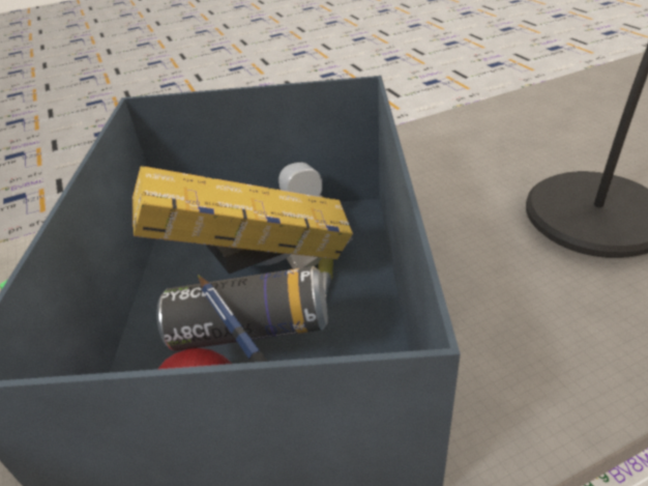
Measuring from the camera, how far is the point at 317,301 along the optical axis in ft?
1.379

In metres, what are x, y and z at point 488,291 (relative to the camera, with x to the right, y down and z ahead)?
(0.174, 0.052, 0.569)

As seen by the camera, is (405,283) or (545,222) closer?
(405,283)

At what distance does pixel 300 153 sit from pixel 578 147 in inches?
16.30

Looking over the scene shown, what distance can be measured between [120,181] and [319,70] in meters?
2.289

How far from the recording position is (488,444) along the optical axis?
437mm

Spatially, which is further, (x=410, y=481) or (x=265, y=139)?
(x=265, y=139)

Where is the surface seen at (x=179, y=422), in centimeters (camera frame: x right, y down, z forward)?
(-9.0, 11.2, 33.5)

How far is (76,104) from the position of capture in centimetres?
263.2

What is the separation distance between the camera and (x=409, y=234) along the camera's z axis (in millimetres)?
442

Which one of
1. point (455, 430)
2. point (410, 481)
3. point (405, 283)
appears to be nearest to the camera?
point (410, 481)

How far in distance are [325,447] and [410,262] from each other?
6.56 inches

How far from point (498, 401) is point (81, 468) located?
0.334 meters

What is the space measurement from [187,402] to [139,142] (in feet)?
1.374

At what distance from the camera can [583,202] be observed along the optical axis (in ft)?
2.120

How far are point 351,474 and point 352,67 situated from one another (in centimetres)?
256.3

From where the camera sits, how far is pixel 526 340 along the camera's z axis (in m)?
0.516

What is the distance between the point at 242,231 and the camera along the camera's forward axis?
0.472 meters

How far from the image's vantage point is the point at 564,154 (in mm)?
764

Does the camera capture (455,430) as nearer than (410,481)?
No

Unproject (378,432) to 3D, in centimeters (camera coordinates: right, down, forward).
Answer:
(3.5, 12.3, 34.8)

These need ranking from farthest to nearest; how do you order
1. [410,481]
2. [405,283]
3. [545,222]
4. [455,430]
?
[545,222] → [405,283] → [455,430] → [410,481]

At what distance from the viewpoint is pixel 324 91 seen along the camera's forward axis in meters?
0.615
